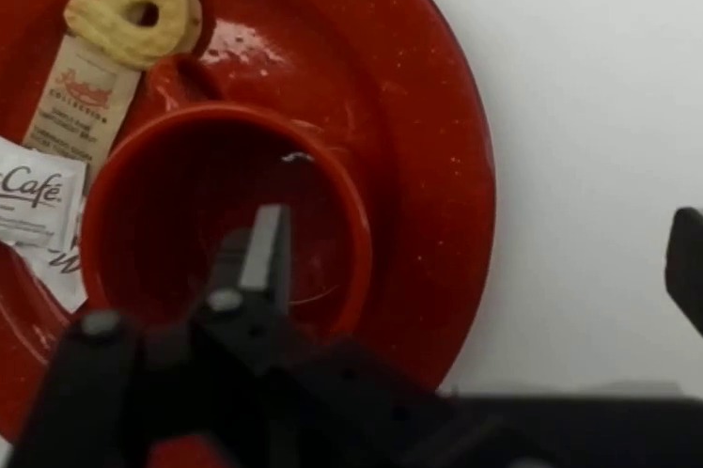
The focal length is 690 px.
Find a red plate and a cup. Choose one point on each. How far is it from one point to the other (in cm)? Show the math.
Red plate: pixel (330, 45), depth ≈ 27.4 cm
Cup: pixel (221, 158), depth ≈ 28.8 cm
Gap in the image plane ≈ 6.4 cm
Depth gap = 28.8 - 27.4 = 1.4 cm
Straight-line distance = √(gap in the image plane² + depth gap²) = √(6.4² + 1.4²) = 6.6 cm
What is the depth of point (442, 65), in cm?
25.1
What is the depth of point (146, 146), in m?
0.217
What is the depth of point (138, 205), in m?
0.239
